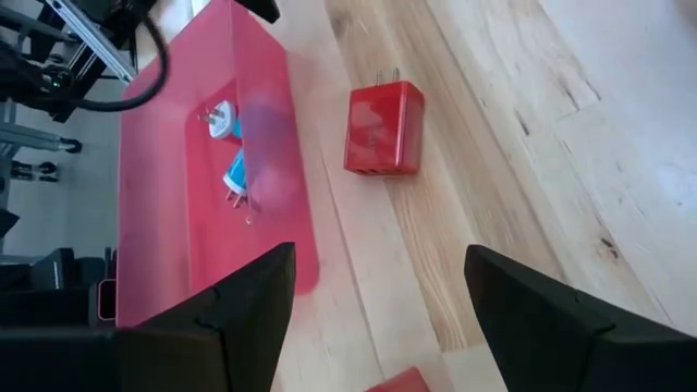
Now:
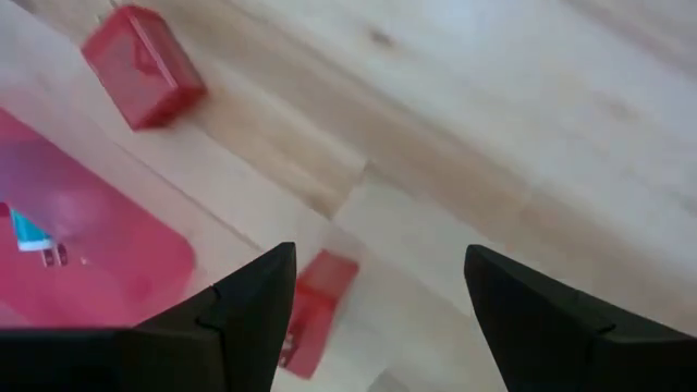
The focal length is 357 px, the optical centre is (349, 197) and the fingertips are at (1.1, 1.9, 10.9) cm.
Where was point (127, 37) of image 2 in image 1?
[389, 105]
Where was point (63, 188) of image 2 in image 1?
[277, 165]
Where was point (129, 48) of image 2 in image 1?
[384, 112]
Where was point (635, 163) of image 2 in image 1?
out of view
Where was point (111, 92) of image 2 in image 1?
[349, 132]
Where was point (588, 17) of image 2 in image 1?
out of view
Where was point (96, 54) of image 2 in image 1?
[358, 101]
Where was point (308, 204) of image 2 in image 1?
[433, 323]
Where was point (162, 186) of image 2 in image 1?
[332, 213]
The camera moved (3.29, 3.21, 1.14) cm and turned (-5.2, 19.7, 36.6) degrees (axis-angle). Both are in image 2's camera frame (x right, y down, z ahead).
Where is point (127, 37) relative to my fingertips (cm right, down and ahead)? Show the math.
Same point in image 1: (389, 105)
Lens distortion: small
Without the rotation = (389, 105) rotated by (5.2, -19.7, -36.6) degrees = (193, 100)
Shift in x = 193 - 127 = 66 px
Pixels from centre = 193 - 349 = -156 px
Depth = (focal length · move right - pixels from centre · move ahead) / shift = (357 · 3.29 - (-156) · 1.14) / 66 = (1174.53 - (-177.84)) / 66 = 1352.37 / 66 = 20.5 cm
Right of the camera ≈ -12.9 cm
Down from the camera ≈ -9.3 cm
From the fingertips = (right, down, depth) - fingertips = (-12.9, -9.3, 20.5) - (1.1, 1.9, 10.9) = (-14.0, -11.2, 9.6) cm
Between the fingers? no
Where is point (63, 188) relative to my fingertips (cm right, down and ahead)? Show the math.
Same point in image 1: (277, 165)
Lens distortion: small
Without the rotation = (277, 165) rotated by (5.2, -19.7, -36.6) degrees = (125, 226)
Shift in x = 125 - 63 = 62 px
Pixels from centre = 125 - 349 = -224 px
Depth = (focal length · move right - pixels from centre · move ahead) / shift = (357 · 3.29 - (-224) · 1.14) / 62 = (1174.53 - (-255.36)) / 62 = 1429.89 / 62 = 23.1 cm
Right of the camera ≈ -18.7 cm
Down from the camera ≈ -0.6 cm
From the fingertips = (right, down, depth) - fingertips = (-18.7, -0.6, 23.1) - (1.1, 1.9, 10.9) = (-19.8, -2.5, 12.2) cm
Between the fingers? no
